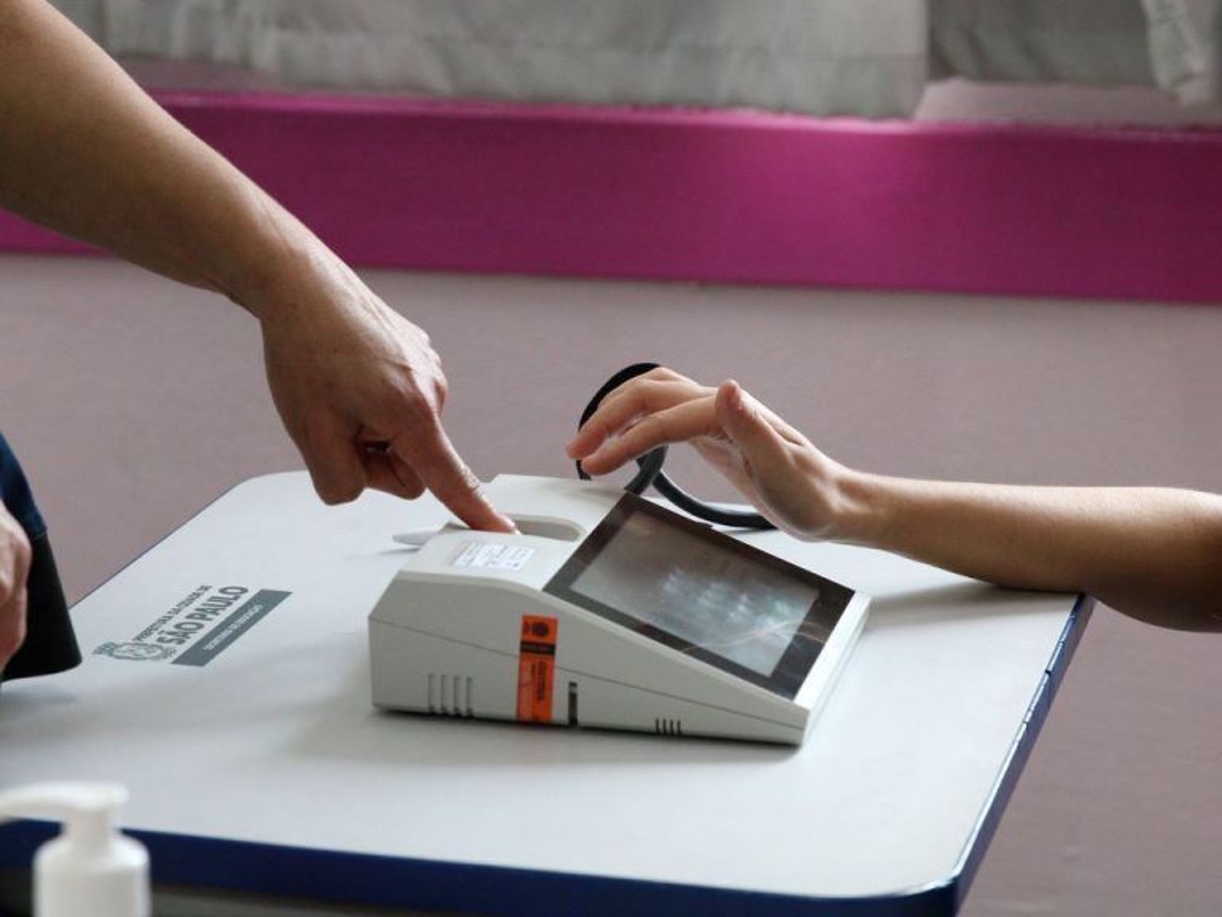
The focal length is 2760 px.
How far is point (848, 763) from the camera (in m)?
1.49
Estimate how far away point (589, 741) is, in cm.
152.0
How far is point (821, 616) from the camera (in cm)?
163.3
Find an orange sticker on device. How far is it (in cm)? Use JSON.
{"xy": [537, 667], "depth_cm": 152.1}
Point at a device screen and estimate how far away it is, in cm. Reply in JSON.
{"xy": [705, 593], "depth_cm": 160.4}
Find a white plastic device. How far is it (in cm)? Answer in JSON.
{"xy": [608, 623], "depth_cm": 151.7}
